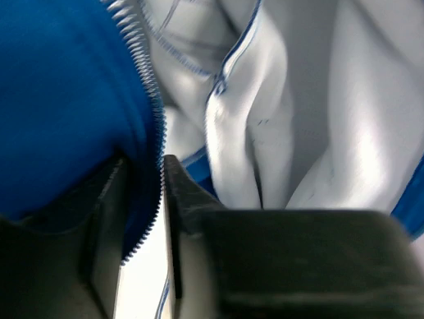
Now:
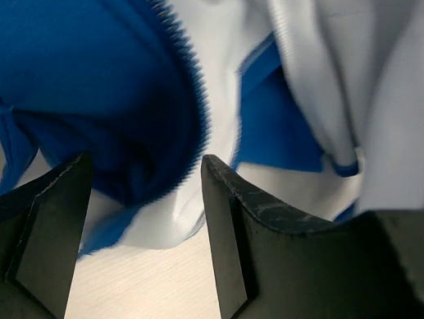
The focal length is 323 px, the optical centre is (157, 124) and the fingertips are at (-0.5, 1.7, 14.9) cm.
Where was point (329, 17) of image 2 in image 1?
[255, 142]
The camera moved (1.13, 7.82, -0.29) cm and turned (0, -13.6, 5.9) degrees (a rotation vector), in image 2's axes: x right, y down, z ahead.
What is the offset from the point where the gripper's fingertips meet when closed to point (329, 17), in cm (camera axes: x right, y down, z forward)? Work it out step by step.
Match in image 1: (255, 142)
Lens distortion: small
With the camera's turn undone = (255, 142) rotated by (0, 13.6, -5.9) degrees = (349, 128)
Shift in y = 128 − 17 = 111 px
Pixels from centre = 128 − 124 = 4 px
Depth = (focal length × move down − pixels from centre × move ahead) / shift = (323 × 7.82 − 4 × (-0.29)) / 111 = (2525.86 − (-1.16)) / 111 = 2527.02 / 111 = 22.8 cm
Right of the camera ≈ 12.3 cm
Down from the camera ≈ -7.6 cm
Offset = (right, down, depth) − fingertips = (12.3, -7.6, 22.8) − (-0.5, 1.7, 14.9) = (12.8, -9.3, 7.9) cm
Would the fingertips close on that exact spot? no
